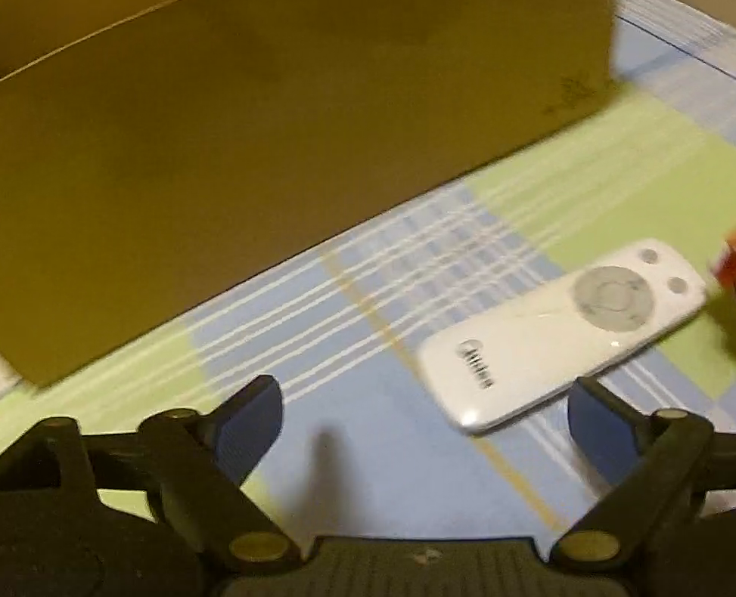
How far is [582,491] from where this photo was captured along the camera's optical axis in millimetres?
167

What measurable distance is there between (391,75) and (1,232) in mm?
155

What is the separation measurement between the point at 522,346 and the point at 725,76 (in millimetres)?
273

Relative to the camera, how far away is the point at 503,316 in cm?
19.8

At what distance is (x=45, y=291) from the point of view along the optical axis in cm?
18.9

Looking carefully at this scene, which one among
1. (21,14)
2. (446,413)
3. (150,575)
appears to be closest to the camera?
(150,575)

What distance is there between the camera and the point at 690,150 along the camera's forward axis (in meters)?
0.261

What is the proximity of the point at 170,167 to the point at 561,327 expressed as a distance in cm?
14.8

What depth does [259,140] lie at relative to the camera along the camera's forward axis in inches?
7.69

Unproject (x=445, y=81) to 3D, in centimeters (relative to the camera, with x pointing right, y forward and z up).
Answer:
(3.1, 21.8, 8.9)

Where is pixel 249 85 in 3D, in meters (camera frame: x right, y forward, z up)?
(-0.041, 0.177, 0.070)

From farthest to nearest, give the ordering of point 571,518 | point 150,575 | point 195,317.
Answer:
point 195,317, point 571,518, point 150,575

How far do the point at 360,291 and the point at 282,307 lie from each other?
0.033m

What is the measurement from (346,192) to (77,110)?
0.389 ft

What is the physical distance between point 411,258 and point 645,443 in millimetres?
157

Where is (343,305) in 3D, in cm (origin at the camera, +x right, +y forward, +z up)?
(-1.0, 23.1, -0.3)

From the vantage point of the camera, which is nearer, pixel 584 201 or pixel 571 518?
pixel 571 518

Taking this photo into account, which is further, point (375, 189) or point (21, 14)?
point (21, 14)

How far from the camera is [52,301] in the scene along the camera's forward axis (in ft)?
0.638

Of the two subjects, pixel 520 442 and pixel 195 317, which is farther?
pixel 195 317

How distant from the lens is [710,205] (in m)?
0.236

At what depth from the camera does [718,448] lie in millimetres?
82

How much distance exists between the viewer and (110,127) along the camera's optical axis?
0.529 ft
